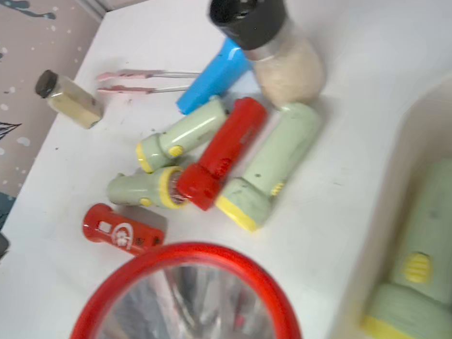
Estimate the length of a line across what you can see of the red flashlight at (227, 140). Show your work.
Real span ≈ 11.9 cm
Opposite edges: (190, 200), (254, 99)
Apparent span = √((254 − 190)² + (200 − 99)²) = 120 px
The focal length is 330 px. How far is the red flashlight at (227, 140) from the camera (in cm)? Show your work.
Depth = focal length × real span ÷ apparent span = 330 × 11.9 ÷ 120 = 32.7 cm
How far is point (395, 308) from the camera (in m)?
0.19
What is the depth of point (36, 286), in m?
0.50
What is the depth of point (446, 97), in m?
0.20
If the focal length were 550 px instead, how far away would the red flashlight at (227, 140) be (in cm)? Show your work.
Depth = focal length × real span ÷ apparent span = 550 × 11.9 ÷ 120 = 54.5 cm
